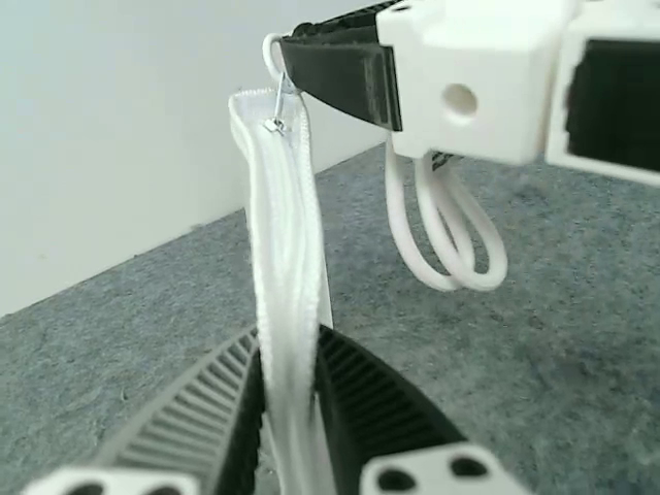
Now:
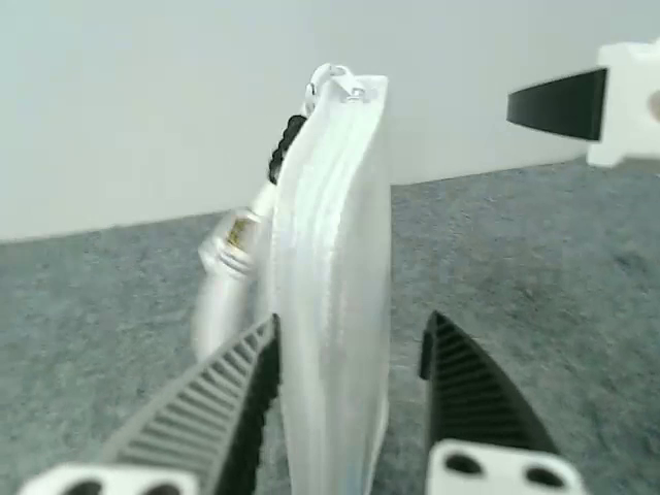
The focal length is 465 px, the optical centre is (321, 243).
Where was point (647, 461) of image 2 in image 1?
[587, 386]
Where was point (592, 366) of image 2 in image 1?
[515, 308]
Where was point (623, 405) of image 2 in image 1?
[552, 338]
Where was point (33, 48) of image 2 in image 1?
out of view
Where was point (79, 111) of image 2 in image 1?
out of view
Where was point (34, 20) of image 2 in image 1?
out of view
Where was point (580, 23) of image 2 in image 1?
out of view
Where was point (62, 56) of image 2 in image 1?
out of view
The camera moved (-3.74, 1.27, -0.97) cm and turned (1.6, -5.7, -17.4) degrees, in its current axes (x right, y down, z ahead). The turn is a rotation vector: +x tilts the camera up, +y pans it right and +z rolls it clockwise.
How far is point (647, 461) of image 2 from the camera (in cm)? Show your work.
Match in image 1: (587, 386)
Lens distortion: small
With the camera's turn undone = (587, 386) rotated by (-1.6, 5.7, 17.4) degrees = (592, 495)
Shift in x = 592 - 647 = -55 px
Pixels from centre = 592 - 321 = 271 px
Depth = (focal length * move right - pixels from centre * move ahead) / shift = (465 * (-3.74) - 271 * (-0.97)) / (-55) = (-1739.1 - (-262.87)) / (-55) = -1476.23 / (-55) = 26.8 cm
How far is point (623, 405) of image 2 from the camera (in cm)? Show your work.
Match in image 1: (552, 338)
Lens distortion: small
With the camera's turn undone = (552, 338) rotated by (-1.6, 5.7, 17.4) degrees = (570, 433)
Shift in x = 570 - 623 = -53 px
Pixels from centre = 570 - 321 = 249 px
Depth = (focal length * move right - pixels from centre * move ahead) / shift = (465 * (-3.74) - 249 * (-0.97)) / (-53) = (-1739.1 - (-241.53)) / (-53) = -1497.57 / (-53) = 28.3 cm
